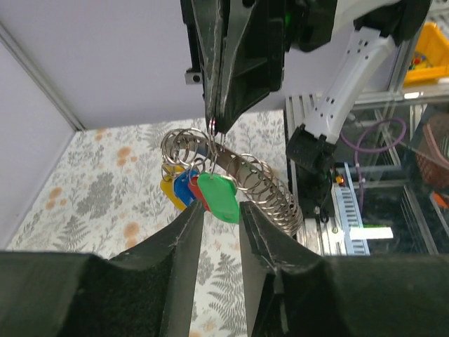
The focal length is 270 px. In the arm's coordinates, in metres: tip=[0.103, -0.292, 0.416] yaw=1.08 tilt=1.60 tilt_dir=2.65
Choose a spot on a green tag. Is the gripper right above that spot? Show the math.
Green tag: pixel (219, 189)
Spot straight below the gripper: below the picture
Error right in the picture: about -0.001 m
Error up in the picture: about 0.013 m
Picture right, in the arm's axes = (cos(yaw), sin(yaw)) = (cos(1.08), sin(1.08)) = (0.471, 0.882)
Picture up, in the arm's axes = (-sin(yaw), cos(yaw)) = (-0.882, 0.471)
Move = error right * picture right + error up * picture up = -0.001 * (0.471, 0.882) + 0.013 * (-0.882, 0.471) = (-0.012, 0.005) m
Goal = tip + move = (0.103, -0.292) + (-0.012, 0.005) = (0.091, -0.287) m
Length of the move = sqrt((-0.012)^2 + 0.005^2) = 0.013 m
Lined up (within 0.02 m)? 0.013 < 0.02, so yes
